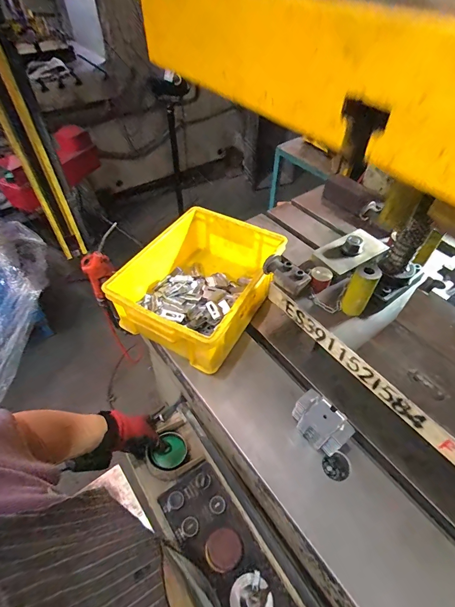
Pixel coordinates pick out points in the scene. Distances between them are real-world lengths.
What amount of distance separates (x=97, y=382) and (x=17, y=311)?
54.4 cm

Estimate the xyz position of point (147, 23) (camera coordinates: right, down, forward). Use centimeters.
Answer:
(-10.7, -37.3, 42.8)

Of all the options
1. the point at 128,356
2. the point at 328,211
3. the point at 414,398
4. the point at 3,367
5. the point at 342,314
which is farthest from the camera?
the point at 128,356

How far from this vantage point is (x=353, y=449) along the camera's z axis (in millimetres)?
551

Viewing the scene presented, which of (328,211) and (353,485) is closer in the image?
(353,485)

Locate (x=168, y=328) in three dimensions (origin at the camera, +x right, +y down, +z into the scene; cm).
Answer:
(-10.6, 4.4, 57.4)

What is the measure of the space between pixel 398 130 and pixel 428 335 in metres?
0.414

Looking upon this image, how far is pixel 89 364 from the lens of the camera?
1.770 meters

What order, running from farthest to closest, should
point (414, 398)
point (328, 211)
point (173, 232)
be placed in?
point (328, 211) → point (173, 232) → point (414, 398)

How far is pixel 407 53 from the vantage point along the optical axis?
19.9 cm

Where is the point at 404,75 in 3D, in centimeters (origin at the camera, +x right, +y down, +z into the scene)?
(11.5, -14.8, 20.8)

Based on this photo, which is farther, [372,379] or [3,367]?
[3,367]

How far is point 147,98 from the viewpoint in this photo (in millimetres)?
1766

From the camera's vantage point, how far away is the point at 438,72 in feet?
0.636

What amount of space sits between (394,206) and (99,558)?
19.07 inches

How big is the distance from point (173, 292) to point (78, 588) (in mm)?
543

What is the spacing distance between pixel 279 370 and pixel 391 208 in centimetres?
35.6

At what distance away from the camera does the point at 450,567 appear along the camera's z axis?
44.8 cm

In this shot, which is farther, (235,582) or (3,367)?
(3,367)

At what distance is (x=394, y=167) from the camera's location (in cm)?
24.4

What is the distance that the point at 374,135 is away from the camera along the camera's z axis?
24.1cm

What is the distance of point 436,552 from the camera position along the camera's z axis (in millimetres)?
460

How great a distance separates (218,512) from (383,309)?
483 mm
